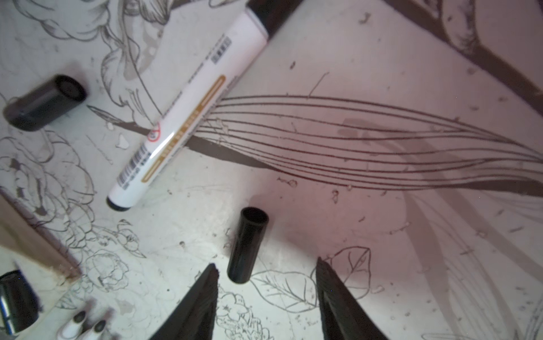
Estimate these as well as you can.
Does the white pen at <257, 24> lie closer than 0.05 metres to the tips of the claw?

no

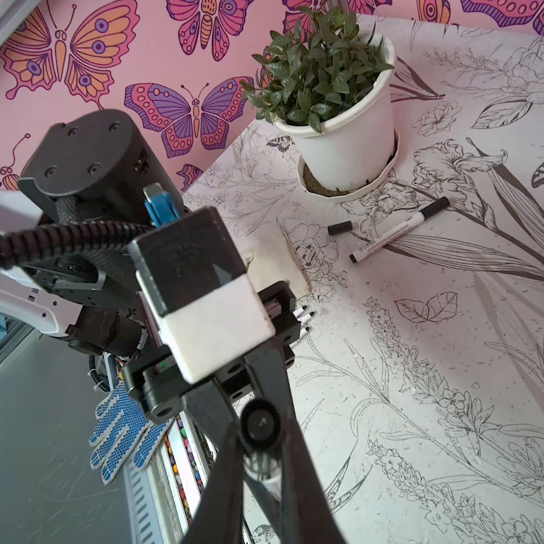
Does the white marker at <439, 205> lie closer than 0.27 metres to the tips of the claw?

no

